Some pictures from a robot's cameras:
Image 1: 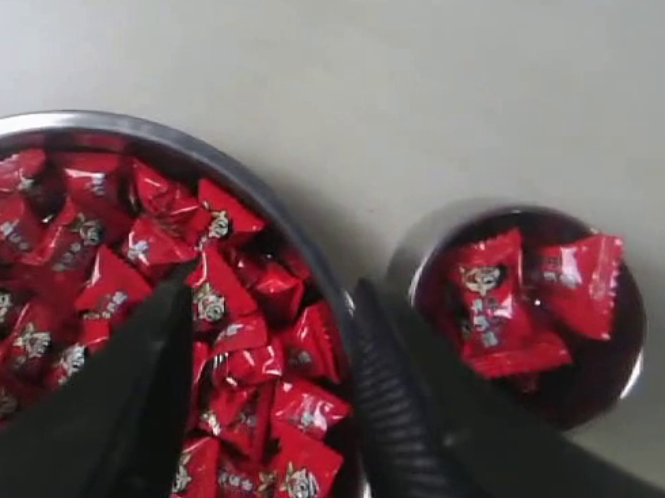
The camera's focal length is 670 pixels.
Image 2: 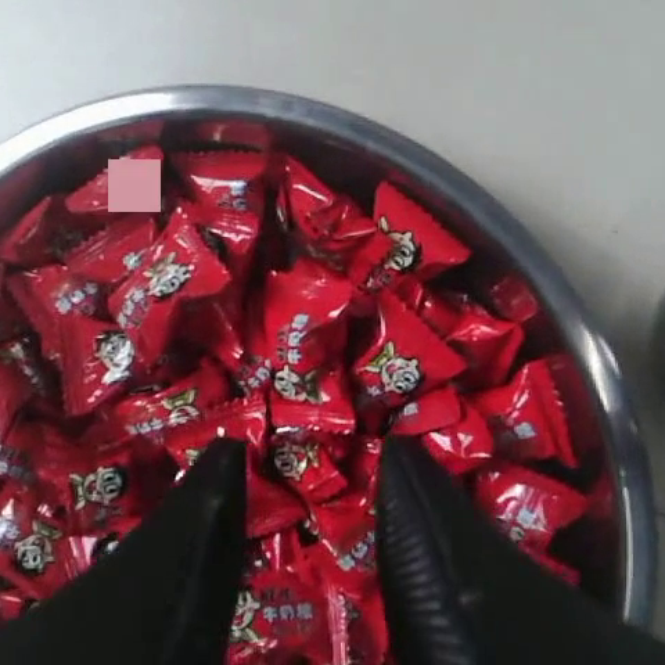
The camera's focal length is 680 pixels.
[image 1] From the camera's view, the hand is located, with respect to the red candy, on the left.
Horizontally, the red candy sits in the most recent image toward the right.
